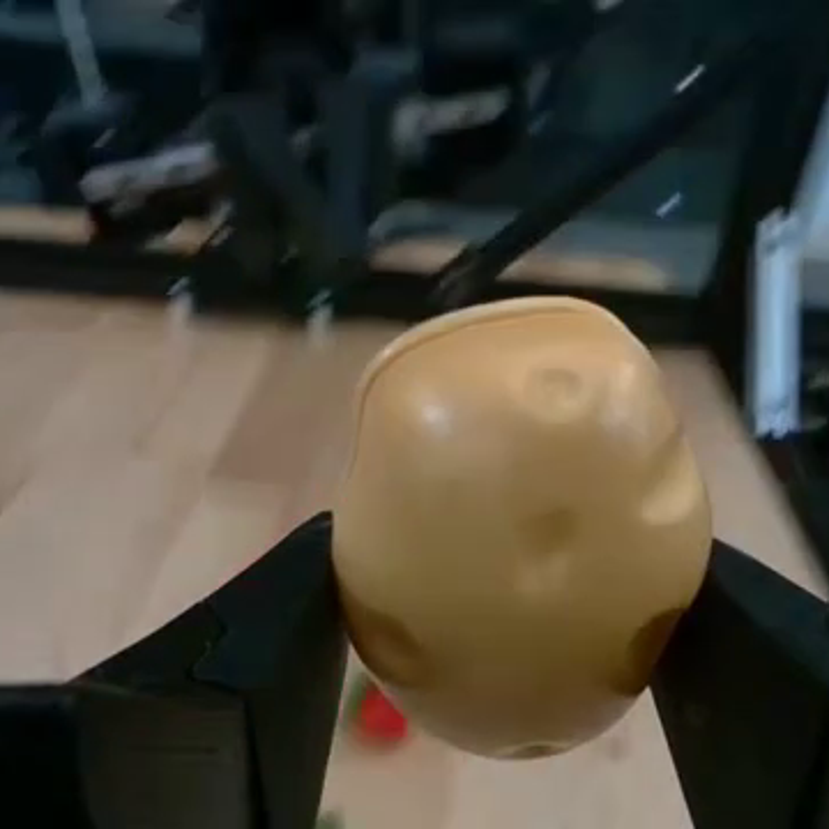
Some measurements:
**What's the actual width across the tan lumpy potato-like toy? Answer in a sentence.**
The tan lumpy potato-like toy has a width of 42 mm.

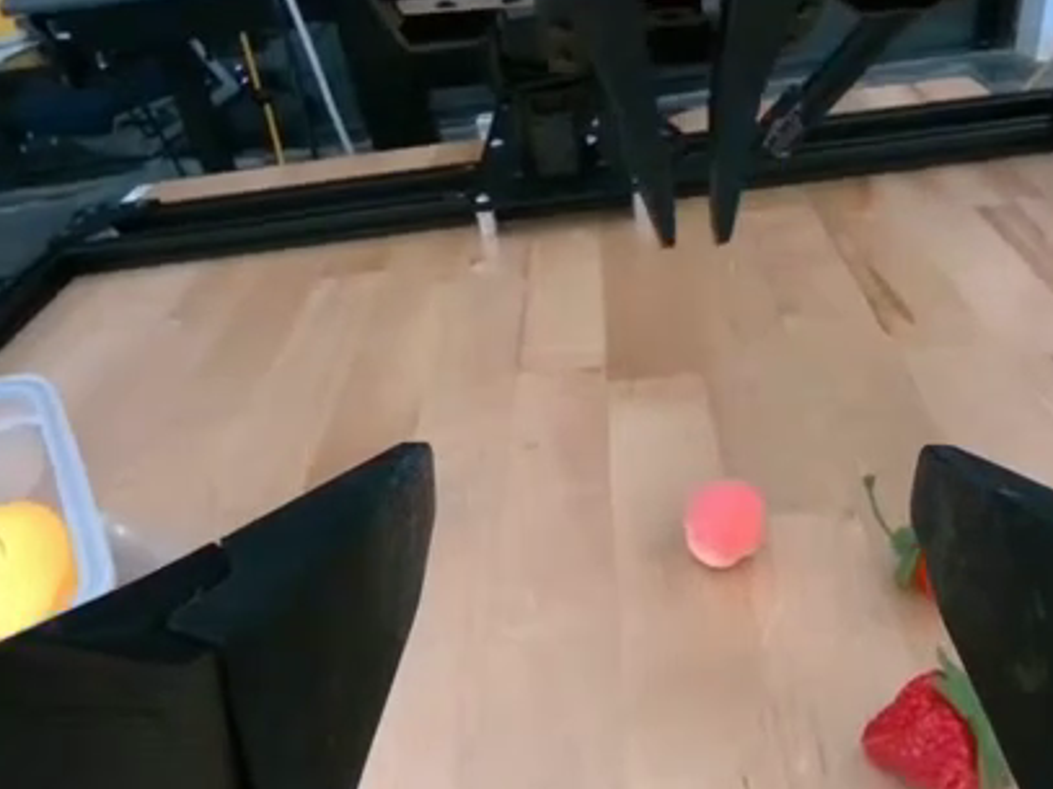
**What's the actual width across the pink fruit? Answer in a sentence.**
The pink fruit has a width of 28 mm.

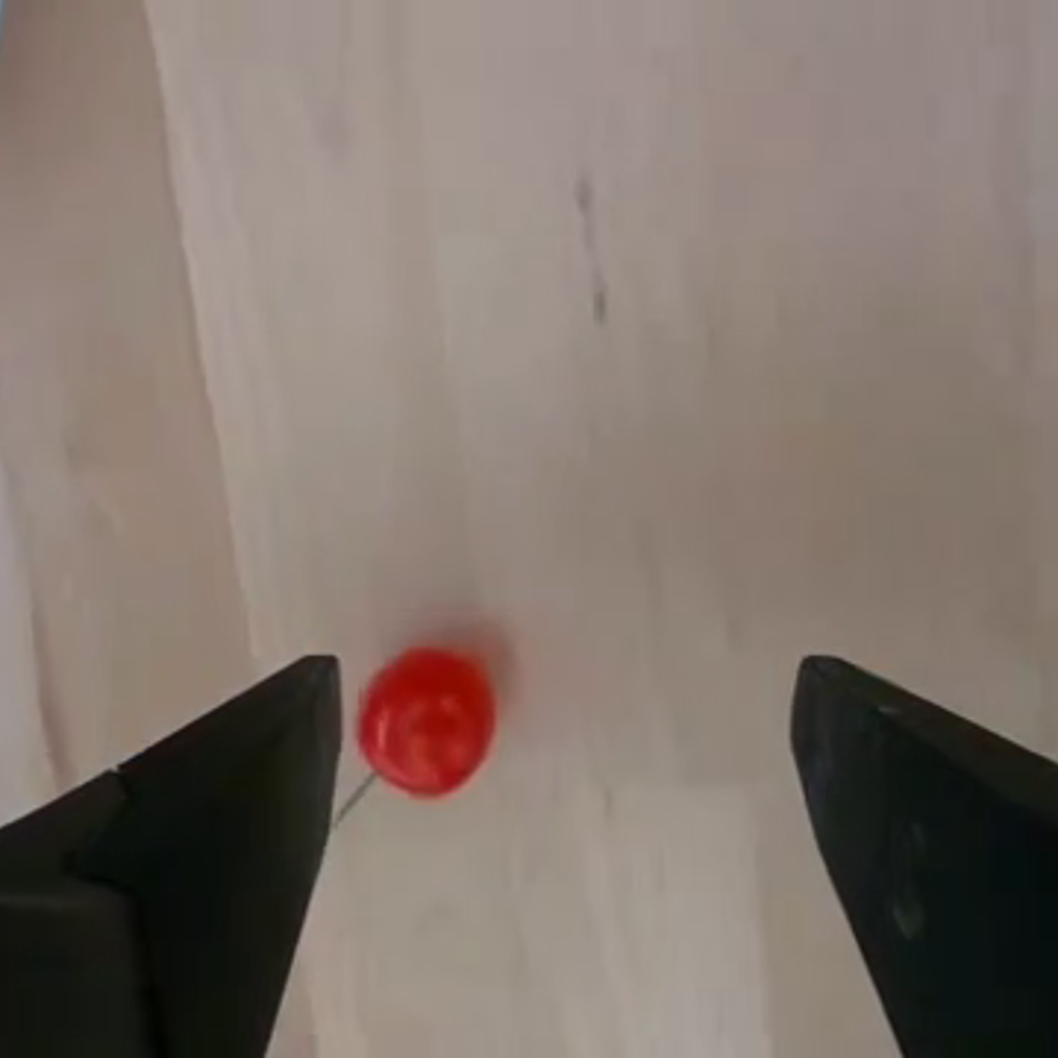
**What's the actual width across the small red cherry? Answer in a sentence.**
The small red cherry has a width of 22 mm.

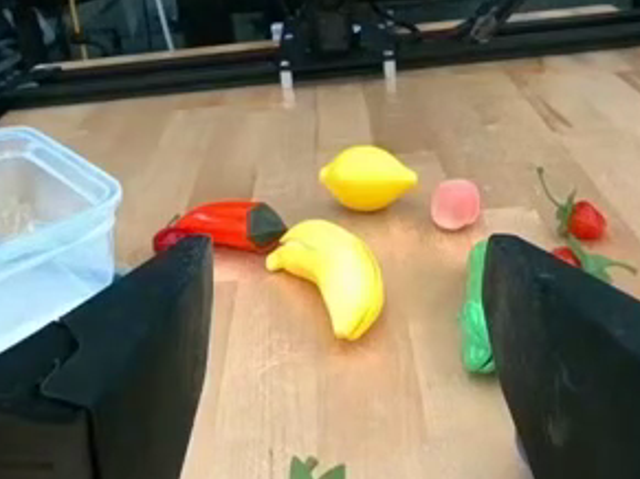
**What's the actual width across the lemon at (366, 179)? Answer in a sentence.**
The lemon at (366, 179) has a width of 46 mm.

